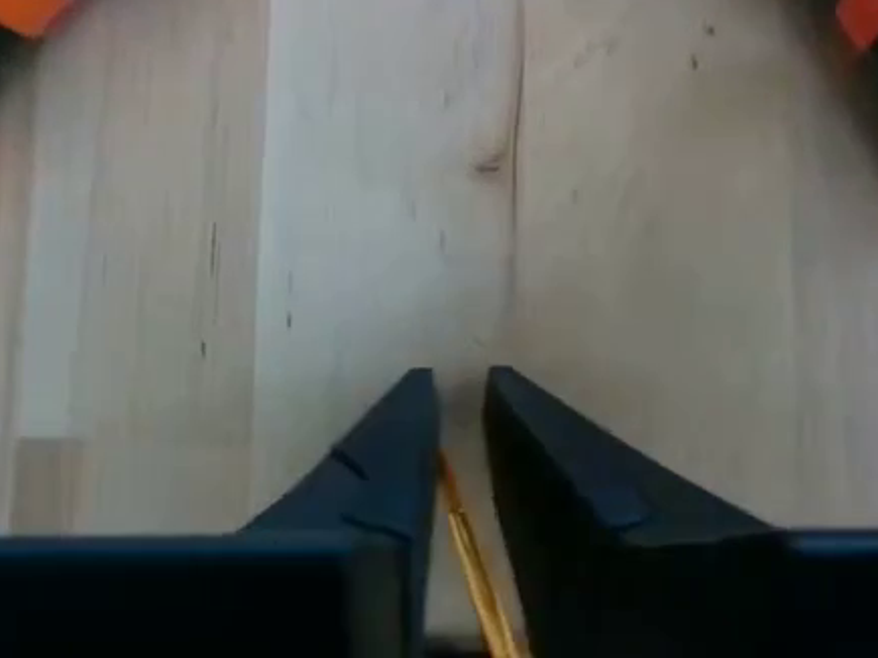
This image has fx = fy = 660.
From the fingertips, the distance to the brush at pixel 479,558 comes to 2.5 centimetres.
